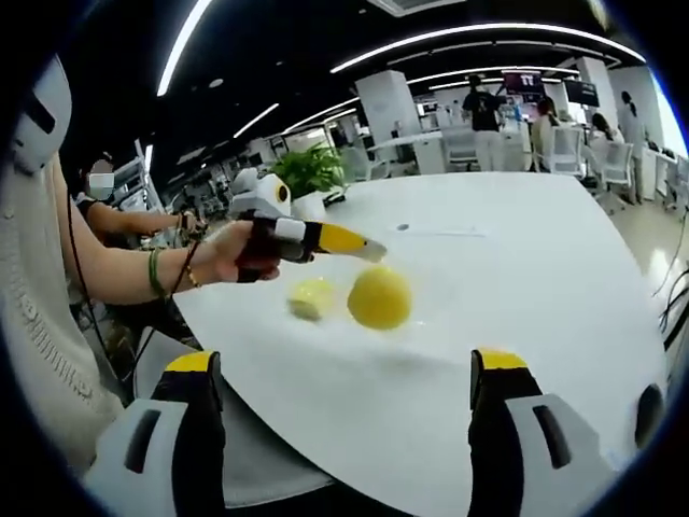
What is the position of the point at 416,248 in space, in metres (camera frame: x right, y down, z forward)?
(0.176, -0.016, 0.553)

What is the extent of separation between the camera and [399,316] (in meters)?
0.248

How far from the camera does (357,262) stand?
58.5 cm

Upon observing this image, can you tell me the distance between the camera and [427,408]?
22.7 cm

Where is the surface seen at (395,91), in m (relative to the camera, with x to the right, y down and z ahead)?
(1.100, -3.638, 4.009)

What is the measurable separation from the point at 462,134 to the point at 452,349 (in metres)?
3.175

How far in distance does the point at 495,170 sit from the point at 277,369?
3210 mm

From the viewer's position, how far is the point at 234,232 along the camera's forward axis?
0.258 metres

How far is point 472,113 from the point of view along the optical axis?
2127mm

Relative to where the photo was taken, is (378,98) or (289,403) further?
(378,98)

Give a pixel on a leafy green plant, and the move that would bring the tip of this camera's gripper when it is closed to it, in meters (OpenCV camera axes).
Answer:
(311, 167), offset (-0.149, -0.403, 0.727)

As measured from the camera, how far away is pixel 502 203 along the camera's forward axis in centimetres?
59.9

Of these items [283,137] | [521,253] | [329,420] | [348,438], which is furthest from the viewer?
[283,137]

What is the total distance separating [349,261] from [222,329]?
0.391m

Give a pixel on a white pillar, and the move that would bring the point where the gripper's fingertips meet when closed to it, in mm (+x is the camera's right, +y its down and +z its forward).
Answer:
(385, 108), offset (887, -3360, 4181)

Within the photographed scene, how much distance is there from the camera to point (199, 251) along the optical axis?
0.256 m

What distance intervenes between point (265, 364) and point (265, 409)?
0.101 metres

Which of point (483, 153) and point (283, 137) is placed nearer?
point (483, 153)

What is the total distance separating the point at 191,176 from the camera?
181.34 inches

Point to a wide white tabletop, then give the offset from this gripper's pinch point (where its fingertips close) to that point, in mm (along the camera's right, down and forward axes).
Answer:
(517, 312), offset (270, 41, 159)
